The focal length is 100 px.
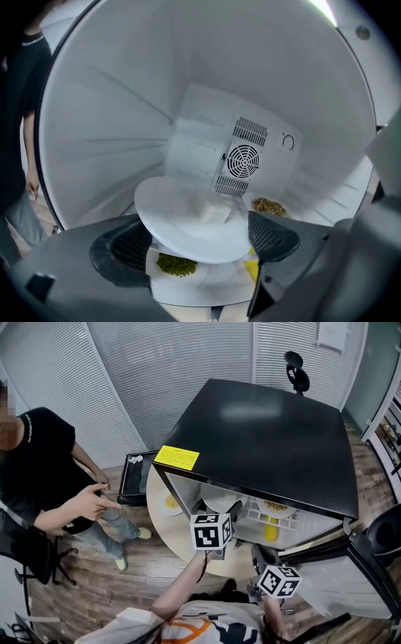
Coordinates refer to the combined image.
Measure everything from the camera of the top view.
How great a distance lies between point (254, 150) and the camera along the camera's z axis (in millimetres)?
203

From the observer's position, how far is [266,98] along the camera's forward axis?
0.505 feet

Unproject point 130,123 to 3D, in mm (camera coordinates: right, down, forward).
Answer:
(-64, -34, 76)

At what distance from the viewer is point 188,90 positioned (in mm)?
172

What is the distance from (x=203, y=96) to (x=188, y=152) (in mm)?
118

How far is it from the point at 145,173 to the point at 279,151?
0.295m

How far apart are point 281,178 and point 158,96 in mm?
324

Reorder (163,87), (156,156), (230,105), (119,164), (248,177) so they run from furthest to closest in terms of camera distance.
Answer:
(248,177) → (230,105) → (156,156) → (163,87) → (119,164)

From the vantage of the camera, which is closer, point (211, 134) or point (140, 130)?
point (140, 130)

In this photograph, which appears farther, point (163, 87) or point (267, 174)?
point (267, 174)

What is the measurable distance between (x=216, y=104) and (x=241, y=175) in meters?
0.164

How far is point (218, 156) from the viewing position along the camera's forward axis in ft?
0.684

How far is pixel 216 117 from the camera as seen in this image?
19.0 centimetres

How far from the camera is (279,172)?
0.720ft

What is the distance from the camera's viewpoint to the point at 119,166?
77 mm

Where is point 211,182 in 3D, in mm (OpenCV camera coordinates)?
(24, 50, 222)

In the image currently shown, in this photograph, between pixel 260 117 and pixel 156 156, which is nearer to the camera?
pixel 156 156

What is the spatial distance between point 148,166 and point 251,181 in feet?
0.739

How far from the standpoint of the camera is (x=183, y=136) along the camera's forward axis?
197mm

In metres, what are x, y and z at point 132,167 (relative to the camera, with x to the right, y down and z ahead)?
(-0.078, 0.007, 0.099)

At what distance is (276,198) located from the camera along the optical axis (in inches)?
9.14

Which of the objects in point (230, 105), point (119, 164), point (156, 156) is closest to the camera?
point (119, 164)

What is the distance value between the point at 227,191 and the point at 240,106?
0.636 feet
